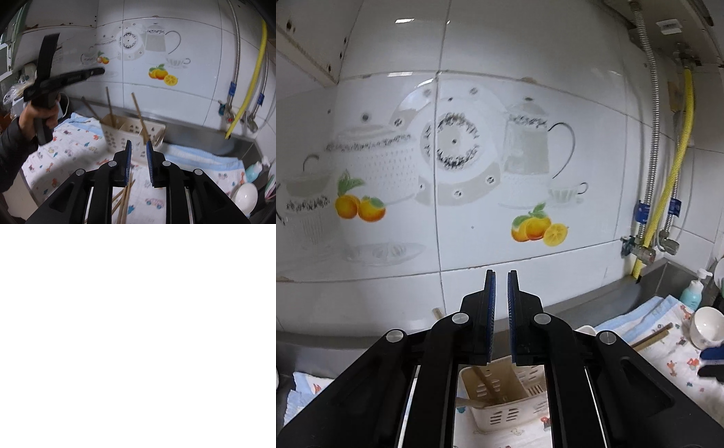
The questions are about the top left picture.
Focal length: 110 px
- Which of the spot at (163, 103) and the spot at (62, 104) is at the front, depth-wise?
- The spot at (163, 103).
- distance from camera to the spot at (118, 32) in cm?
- 28.4 centimetres.
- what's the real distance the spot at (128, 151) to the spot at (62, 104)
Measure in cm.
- 69.0 centimetres.
